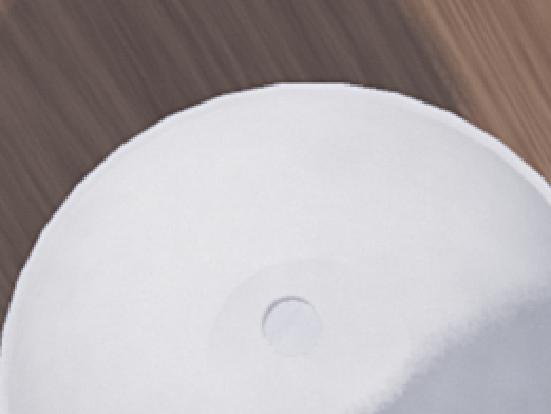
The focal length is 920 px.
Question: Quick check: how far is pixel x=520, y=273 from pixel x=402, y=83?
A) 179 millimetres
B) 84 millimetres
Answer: B

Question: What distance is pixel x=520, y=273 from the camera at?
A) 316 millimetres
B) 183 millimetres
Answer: A

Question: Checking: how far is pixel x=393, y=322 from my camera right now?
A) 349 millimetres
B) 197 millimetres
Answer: A

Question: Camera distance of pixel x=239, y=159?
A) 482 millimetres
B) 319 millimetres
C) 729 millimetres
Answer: B

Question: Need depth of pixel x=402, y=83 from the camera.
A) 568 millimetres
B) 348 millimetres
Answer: B

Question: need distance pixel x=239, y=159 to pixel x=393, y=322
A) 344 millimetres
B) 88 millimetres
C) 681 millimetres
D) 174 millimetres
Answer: B

